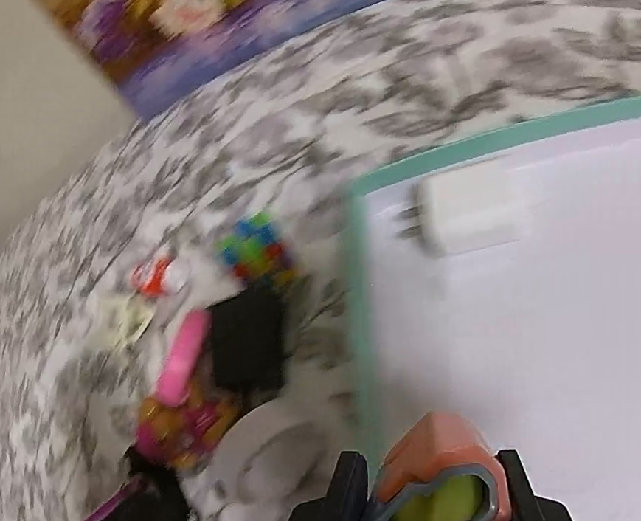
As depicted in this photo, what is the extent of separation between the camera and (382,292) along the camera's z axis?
235mm

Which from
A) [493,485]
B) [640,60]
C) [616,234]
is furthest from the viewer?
[640,60]

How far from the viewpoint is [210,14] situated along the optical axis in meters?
0.432

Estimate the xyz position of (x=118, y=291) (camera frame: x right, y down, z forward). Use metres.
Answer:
(-0.187, 0.020, 0.387)

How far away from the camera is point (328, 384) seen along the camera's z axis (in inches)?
9.08

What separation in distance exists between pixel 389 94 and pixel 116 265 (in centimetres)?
27.4

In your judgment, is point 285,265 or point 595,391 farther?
point 285,265

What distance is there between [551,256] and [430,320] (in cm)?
6.7

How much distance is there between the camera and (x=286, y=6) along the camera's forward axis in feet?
1.375

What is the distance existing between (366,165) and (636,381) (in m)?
0.201

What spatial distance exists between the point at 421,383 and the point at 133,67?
1.637ft

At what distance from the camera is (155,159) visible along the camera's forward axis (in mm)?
472

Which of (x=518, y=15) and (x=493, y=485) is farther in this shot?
(x=518, y=15)

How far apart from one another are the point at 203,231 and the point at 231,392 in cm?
15.1

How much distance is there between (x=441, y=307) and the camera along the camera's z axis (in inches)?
8.43

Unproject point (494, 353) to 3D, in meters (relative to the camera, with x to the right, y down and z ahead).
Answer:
(0.078, 0.041, 0.189)

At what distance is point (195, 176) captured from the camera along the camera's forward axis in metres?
0.379

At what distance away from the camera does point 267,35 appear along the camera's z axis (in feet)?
1.469

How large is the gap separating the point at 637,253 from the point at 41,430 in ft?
1.714

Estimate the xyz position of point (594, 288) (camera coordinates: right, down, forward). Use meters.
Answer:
(0.122, 0.009, 0.178)

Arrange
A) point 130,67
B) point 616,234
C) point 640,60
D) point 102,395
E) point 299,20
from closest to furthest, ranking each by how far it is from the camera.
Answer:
1. point 616,234
2. point 640,60
3. point 102,395
4. point 299,20
5. point 130,67

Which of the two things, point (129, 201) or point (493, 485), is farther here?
point (129, 201)

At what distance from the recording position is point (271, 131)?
13.86 inches
